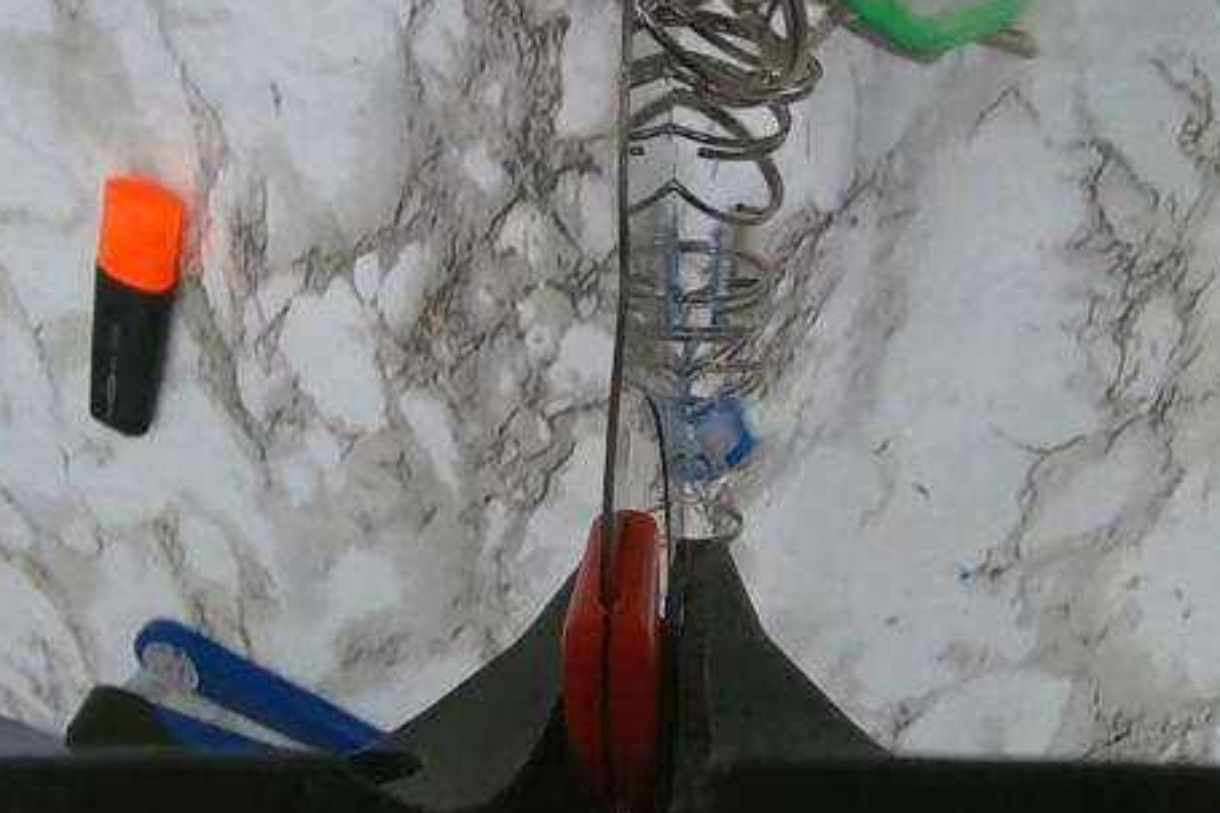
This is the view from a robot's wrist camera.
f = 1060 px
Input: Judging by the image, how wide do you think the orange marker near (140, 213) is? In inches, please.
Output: Roughly 1.0 inches.
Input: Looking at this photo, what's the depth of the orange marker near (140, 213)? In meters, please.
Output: Roughly 0.349 meters.
